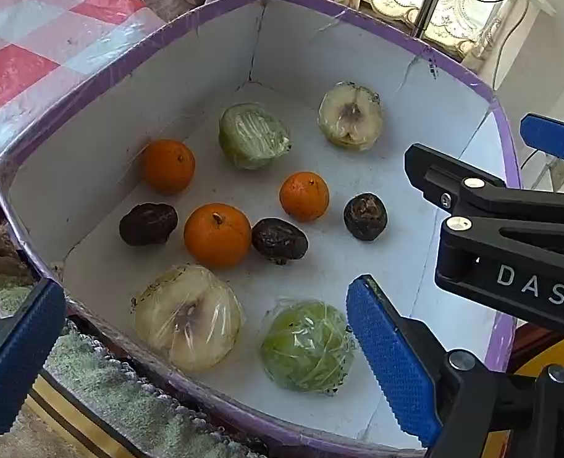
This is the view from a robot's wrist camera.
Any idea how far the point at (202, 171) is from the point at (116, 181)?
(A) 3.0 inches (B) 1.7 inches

A

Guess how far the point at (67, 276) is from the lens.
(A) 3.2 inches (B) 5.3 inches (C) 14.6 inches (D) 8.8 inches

D

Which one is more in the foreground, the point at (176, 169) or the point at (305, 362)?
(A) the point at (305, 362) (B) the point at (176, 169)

A

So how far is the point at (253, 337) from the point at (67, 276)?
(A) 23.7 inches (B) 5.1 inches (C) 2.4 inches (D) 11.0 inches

B

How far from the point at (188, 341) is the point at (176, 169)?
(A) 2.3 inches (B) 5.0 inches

B

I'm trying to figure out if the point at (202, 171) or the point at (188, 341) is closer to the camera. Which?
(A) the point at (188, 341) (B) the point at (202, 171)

A

